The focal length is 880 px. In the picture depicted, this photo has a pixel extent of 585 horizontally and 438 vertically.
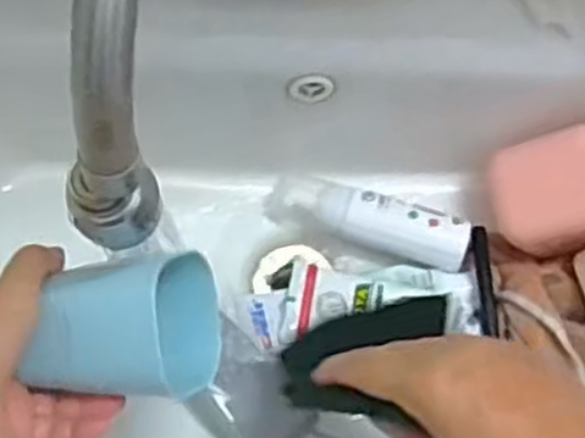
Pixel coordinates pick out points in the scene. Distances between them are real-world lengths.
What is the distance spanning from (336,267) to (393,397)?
22.6cm

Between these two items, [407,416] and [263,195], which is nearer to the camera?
[407,416]

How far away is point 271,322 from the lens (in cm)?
59.5

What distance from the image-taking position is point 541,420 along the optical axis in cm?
37.9

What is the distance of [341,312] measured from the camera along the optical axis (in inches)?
23.02

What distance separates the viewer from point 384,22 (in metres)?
0.541

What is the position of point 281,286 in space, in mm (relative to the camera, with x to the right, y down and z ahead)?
(-8, 45, 608)

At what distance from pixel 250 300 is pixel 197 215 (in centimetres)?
6.8

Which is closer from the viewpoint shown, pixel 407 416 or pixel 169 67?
pixel 407 416

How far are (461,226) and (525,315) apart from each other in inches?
2.66

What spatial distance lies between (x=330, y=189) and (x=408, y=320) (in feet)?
0.411

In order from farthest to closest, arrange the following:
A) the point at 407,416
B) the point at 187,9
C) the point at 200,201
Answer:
1. the point at 200,201
2. the point at 187,9
3. the point at 407,416

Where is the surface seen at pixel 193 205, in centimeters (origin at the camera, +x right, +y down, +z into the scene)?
(-6.6, -0.9, 58.6)

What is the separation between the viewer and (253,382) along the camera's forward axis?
56.9 centimetres

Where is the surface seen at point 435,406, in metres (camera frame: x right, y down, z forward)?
(0.059, 0.078, 0.391)

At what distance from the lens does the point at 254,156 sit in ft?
2.015

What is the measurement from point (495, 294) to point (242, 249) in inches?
6.53

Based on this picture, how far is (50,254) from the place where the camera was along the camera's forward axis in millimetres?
437

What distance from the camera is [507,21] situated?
21.36 inches

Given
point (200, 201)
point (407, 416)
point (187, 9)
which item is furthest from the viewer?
point (200, 201)

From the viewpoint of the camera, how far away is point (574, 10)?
54.7 cm

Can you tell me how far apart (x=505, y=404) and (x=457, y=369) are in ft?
0.080

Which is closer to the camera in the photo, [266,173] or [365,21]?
[365,21]
